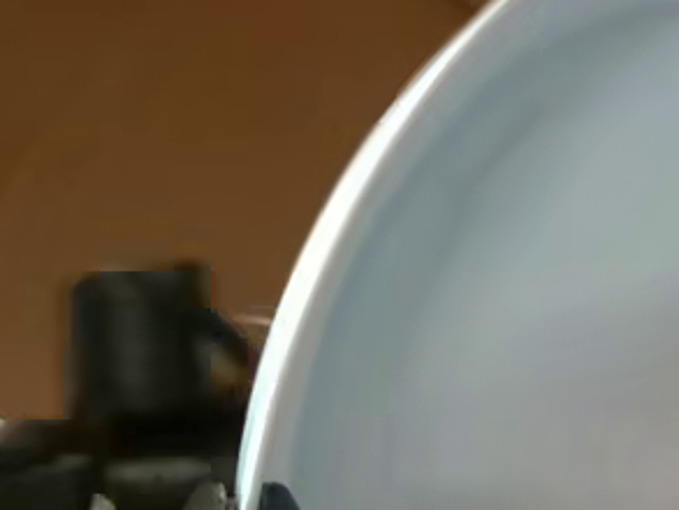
Length of the straight line joining the point at 216,416 and the point at 200,19 (centimetres)? Leave out the unit.
52.7
If I'm looking through this camera, how far away is the point at 130,244 (centimetres)? Leave out the unit.
81.3
Figure out whether the point at 156,79 or the point at 216,416 is nearer the camera.
point at 216,416
So which is further, the point at 200,19 or the point at 5,504?
point at 200,19
